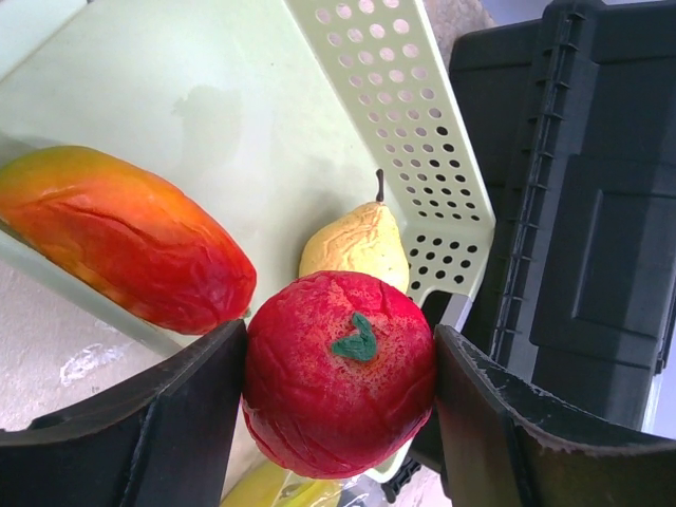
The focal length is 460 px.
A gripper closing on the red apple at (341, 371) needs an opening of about 5.3 cm.
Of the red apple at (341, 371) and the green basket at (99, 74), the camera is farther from the green basket.
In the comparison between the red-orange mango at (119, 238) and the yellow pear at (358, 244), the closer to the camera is the red-orange mango.
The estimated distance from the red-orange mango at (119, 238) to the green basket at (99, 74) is 8.2 cm.
